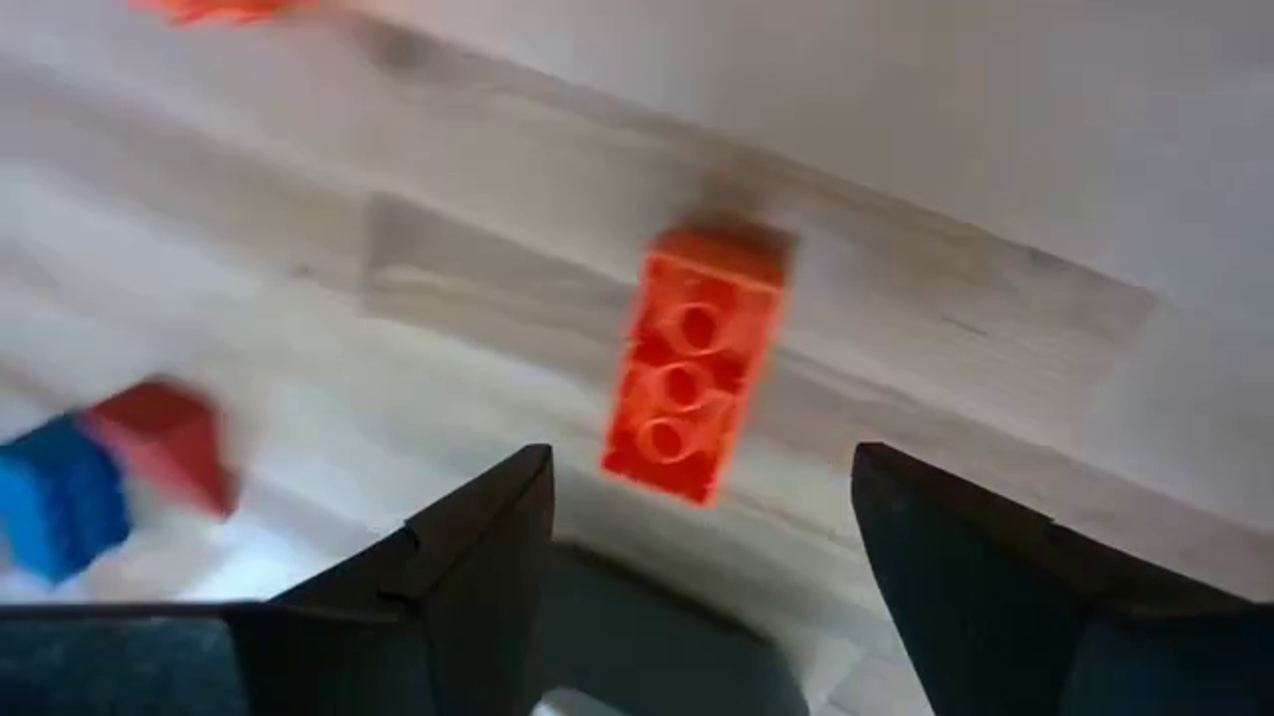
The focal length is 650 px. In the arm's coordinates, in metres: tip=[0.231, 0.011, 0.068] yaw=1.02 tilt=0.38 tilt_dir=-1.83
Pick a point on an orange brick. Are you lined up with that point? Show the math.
Orange brick: pixel (687, 368)
Spot straight below the gripper: (756, 373)
Gap right in the image ≈ -0.015 m
Gap up in the image ≈ -0.001 m
Image right, in the arm's axes = (cos(yaw), sin(yaw)) = (cos(1.02), sin(1.02)) = (0.523, 0.852)
Image up, in the arm's axes = (-sin(yaw), cos(yaw)) = (-0.852, 0.523)
Move = gap right * image right + gap up * image up = -0.015 * (0.523, 0.852) + (-0.001) * (-0.852, 0.523) = (-0.007, -0.013) m
Target = tip + move = (0.231, 0.011) + (-0.007, -0.013) = (0.224, -0.002) m
Distance to move = sqrt((-0.007)^2 + (-0.013)^2) = 0.015 m
Lined up (within 0.02 m)? 0.015 < 0.02, so yes
